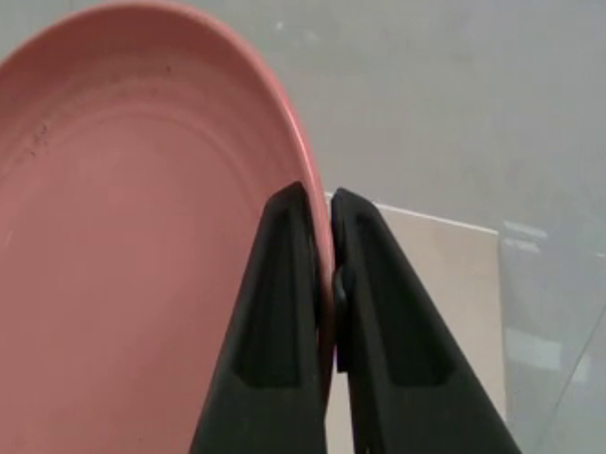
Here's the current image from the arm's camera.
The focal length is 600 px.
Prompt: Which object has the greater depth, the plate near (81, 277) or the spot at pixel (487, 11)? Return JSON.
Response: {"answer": "spot at pixel (487, 11)"}

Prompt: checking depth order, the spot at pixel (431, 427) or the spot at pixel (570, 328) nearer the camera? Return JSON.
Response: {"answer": "spot at pixel (431, 427)"}

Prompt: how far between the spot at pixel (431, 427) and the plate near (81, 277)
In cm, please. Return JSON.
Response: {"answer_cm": 12.3}

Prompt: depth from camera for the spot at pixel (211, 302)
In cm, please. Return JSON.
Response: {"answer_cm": 14.3}

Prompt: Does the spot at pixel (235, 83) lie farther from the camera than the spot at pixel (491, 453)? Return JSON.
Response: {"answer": true}

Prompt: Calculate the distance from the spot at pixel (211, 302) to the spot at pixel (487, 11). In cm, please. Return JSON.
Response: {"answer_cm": 62.3}

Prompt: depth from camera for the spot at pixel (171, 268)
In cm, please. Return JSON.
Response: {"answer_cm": 15.2}

